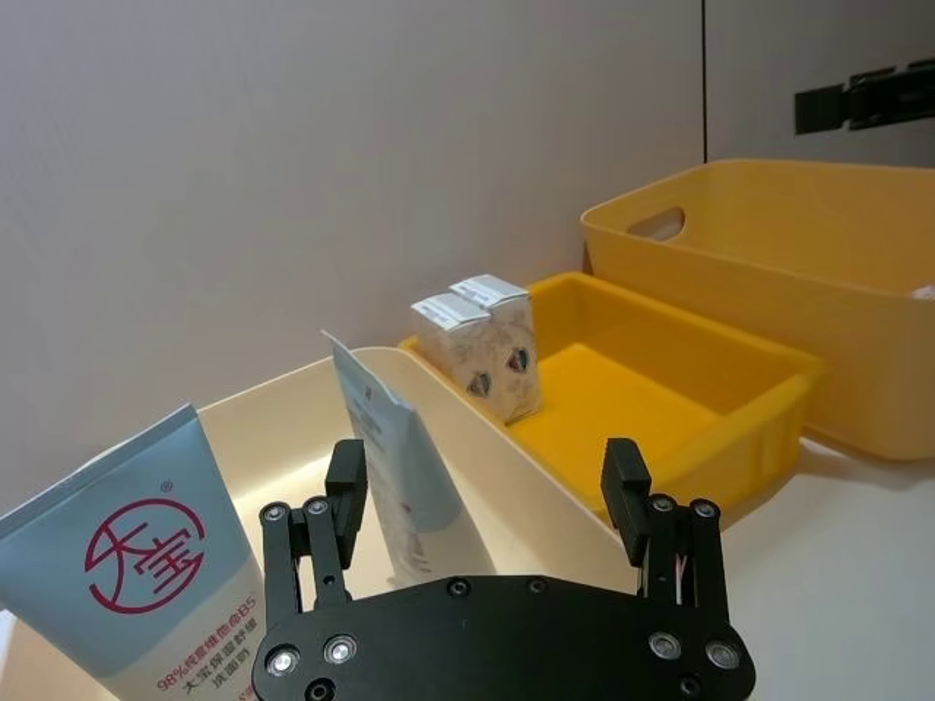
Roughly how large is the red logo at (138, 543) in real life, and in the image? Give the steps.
Actual span ≈ 3.8 cm
Opposite edges: (121, 508), (168, 601)
Span in pixels = √((168 − 121)² + (601 − 508)²) = 104 px
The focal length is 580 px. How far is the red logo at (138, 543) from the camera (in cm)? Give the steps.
Depth = focal length × actual span ÷ span in pixels = 580 × 3.8 ÷ 104 = 21.2 cm
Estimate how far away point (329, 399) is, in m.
0.446
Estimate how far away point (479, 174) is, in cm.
45.1
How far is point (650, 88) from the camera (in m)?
0.498
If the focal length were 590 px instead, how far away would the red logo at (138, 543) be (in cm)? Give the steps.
Depth = focal length × actual span ÷ span in pixels = 590 × 3.8 ÷ 104 = 21.6 cm
